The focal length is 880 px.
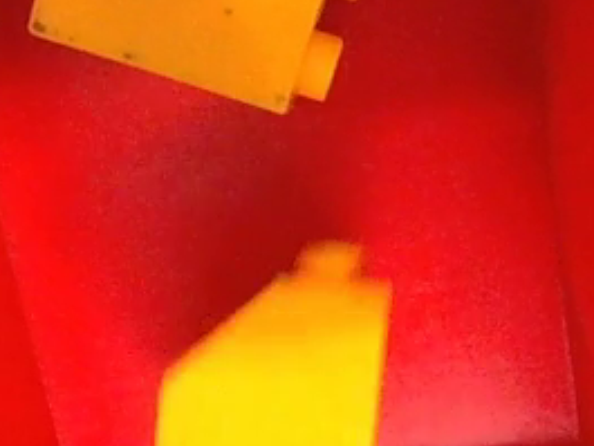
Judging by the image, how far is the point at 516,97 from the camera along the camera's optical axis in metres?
0.15

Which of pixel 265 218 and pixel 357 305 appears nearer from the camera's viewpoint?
pixel 357 305

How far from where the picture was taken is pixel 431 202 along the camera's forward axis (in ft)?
0.51

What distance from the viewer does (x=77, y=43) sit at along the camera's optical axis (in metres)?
0.12

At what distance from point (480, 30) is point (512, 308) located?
0.156ft

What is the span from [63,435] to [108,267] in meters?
0.04

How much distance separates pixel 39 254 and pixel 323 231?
0.05m

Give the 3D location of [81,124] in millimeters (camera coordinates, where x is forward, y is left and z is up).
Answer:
(157, 39, 18)

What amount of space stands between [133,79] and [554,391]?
93 millimetres

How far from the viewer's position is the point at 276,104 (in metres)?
0.12

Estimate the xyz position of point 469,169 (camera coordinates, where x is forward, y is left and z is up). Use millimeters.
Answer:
(155, -29, 9)

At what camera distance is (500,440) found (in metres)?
0.16

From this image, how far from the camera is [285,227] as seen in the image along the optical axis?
0.16m

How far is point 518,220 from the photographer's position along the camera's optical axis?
0.16 m

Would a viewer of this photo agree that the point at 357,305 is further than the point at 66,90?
No

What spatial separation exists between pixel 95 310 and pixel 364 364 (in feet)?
0.21

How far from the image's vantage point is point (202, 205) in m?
0.16

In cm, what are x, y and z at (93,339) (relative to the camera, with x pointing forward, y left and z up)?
(16.3, 3.9, -2.2)

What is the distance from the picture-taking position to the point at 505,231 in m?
0.16

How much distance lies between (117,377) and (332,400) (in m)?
0.06
